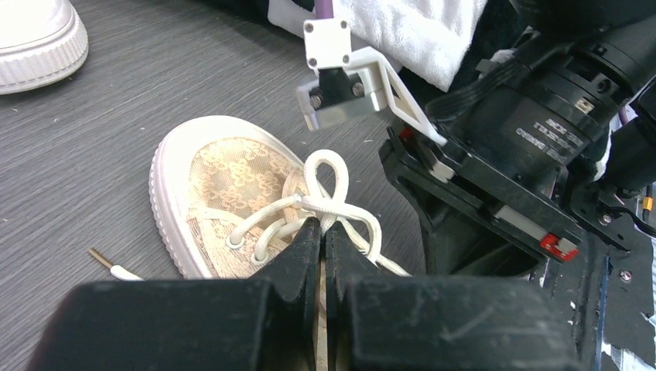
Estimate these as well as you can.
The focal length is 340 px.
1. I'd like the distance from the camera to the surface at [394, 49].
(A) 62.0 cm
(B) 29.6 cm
(B)
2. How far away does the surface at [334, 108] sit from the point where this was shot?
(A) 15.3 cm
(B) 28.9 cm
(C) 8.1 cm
(A)
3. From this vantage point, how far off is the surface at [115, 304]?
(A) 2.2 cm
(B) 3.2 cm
(B)
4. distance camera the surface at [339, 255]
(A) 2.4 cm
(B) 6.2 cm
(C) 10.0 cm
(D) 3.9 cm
(C)
